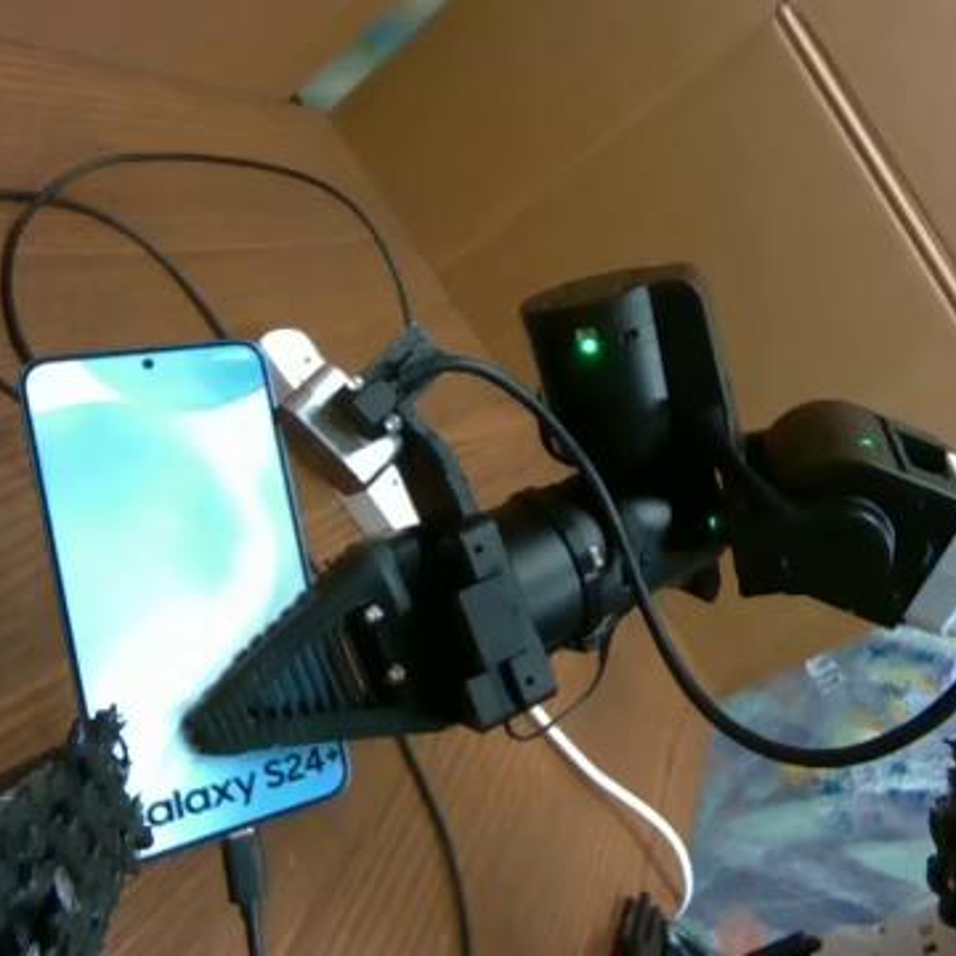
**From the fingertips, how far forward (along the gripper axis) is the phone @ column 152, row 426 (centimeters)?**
Close to 17.9 cm.

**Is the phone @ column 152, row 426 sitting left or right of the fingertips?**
Left, no doubt.

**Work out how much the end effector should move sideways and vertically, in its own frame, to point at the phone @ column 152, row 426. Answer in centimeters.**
Move 12.3 cm left and 3.1 cm down.

